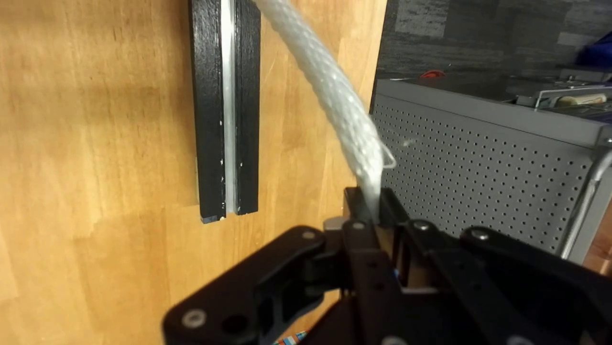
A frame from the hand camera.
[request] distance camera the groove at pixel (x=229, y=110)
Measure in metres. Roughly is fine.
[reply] Estimated at 0.37m.
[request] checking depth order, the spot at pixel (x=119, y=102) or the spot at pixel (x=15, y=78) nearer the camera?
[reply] The closer one is the spot at pixel (x=15, y=78).
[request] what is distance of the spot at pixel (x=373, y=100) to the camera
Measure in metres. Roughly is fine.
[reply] The spot at pixel (x=373, y=100) sits about 1.27m away.
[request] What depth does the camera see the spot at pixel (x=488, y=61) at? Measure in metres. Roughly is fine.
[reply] Roughly 1.77m from the viewpoint.
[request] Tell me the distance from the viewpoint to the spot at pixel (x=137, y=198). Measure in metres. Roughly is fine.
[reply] Around 0.41m.
